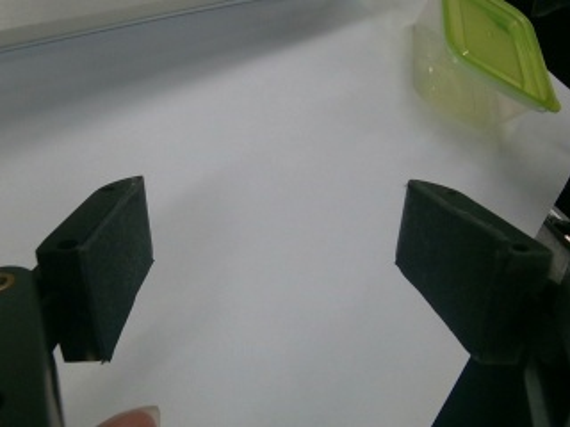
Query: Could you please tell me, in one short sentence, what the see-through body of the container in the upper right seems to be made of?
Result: It seems to be made of clear plastic.
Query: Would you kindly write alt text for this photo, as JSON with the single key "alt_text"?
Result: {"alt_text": "Two dark gripper jaws open above a plain white surface, with a lidded container in the upper right corner."}
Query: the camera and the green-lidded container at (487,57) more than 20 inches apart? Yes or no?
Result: no
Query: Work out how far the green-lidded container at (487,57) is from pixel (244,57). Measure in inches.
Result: 7.8 inches
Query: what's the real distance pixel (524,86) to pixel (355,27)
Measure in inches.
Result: 6.0 inches
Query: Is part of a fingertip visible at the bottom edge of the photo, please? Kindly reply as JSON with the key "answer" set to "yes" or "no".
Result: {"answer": "yes"}
